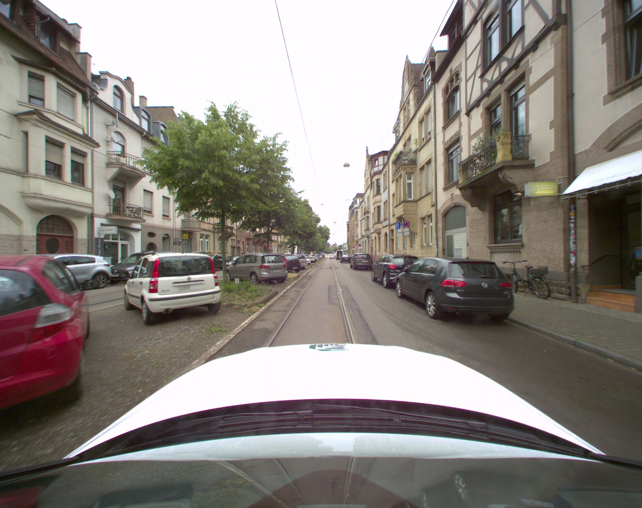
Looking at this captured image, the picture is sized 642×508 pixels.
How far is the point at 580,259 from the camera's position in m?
6.47

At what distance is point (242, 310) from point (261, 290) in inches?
87.4

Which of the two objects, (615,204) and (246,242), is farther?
(246,242)

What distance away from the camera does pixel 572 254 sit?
6.64 metres

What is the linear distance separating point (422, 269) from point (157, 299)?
6350 mm

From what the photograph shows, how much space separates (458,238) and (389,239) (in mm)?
14051

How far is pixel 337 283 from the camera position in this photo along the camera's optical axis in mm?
12365

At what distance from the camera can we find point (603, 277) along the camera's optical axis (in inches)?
248

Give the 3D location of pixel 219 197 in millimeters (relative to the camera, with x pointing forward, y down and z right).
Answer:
(9109, -2078, -4034)

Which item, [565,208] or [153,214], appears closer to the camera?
[565,208]

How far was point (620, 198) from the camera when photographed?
269 inches

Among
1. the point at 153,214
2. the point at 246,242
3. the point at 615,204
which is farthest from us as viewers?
the point at 246,242

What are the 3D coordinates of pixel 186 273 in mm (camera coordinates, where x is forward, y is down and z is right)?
(5384, 472, -3118)

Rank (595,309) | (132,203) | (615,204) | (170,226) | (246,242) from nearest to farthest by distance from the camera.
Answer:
(595,309)
(615,204)
(132,203)
(170,226)
(246,242)

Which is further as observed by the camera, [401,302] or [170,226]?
[170,226]

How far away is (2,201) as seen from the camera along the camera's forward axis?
1106 centimetres

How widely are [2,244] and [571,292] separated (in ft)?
73.0

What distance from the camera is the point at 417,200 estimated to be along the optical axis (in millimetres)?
18061

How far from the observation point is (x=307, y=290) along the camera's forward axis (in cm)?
990

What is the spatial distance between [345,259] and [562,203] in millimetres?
34159

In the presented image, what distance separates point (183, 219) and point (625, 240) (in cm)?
2909

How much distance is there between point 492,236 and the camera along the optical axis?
978cm

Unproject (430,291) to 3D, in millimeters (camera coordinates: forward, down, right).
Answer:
(5847, 922, 2555)
